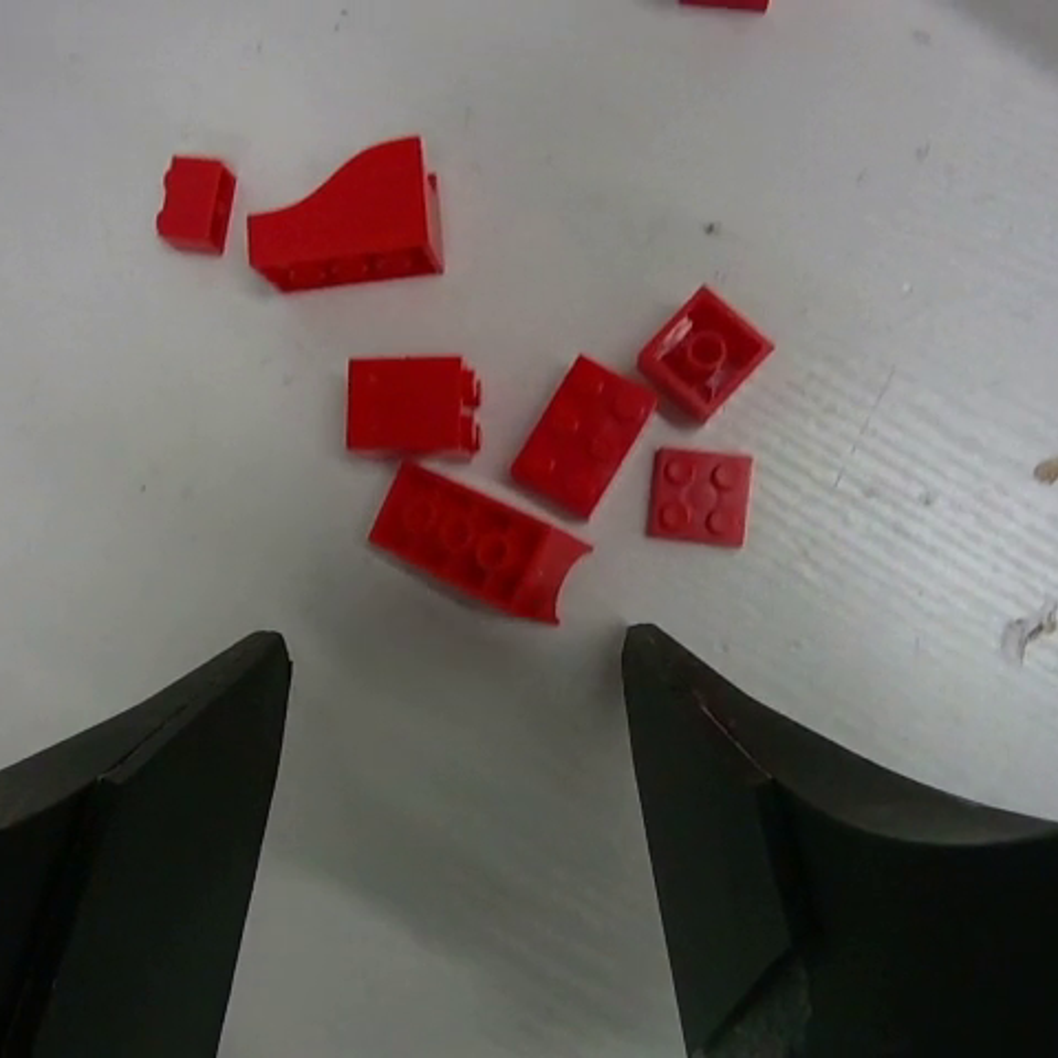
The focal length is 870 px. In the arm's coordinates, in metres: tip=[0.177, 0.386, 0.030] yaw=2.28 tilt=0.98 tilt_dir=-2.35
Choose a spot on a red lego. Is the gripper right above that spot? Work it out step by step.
Red lego: pixel (444, 527)
Where the gripper would land: (461, 646)
Gap right in the picture ~ -0.001 m
Gap up in the picture ~ 0.021 m
Picture right, in the arm's axes = (cos(yaw), sin(yaw)) = (cos(2.28), sin(2.28)) = (-0.651, 0.759)
Picture up, in the arm's axes = (-sin(yaw), cos(yaw)) = (-0.759, -0.651)
Move = gap right * picture right + gap up * picture up = -0.001 * (-0.651, 0.759) + 0.021 * (-0.759, -0.651) = (-0.015, -0.014) m
Target = tip + move = (0.177, 0.386) + (-0.015, -0.014) = (0.162, 0.372) m
Length of the move = sqrt((-0.015)**2 + (-0.014)**2) = 0.021 m
Lined up (within 0.02 m)? 0.021 >= 0.02, so no
